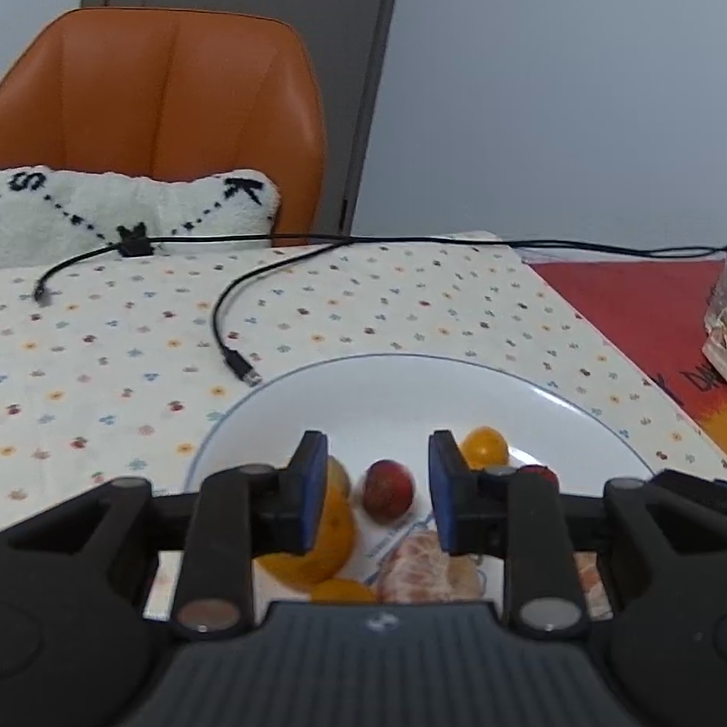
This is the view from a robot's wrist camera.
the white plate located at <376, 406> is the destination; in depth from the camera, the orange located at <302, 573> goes farther
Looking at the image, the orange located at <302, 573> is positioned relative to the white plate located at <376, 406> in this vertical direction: down.
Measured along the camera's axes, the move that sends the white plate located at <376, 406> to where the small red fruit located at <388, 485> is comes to 0.5 cm right, 2.4 cm down and 4.9 cm back.
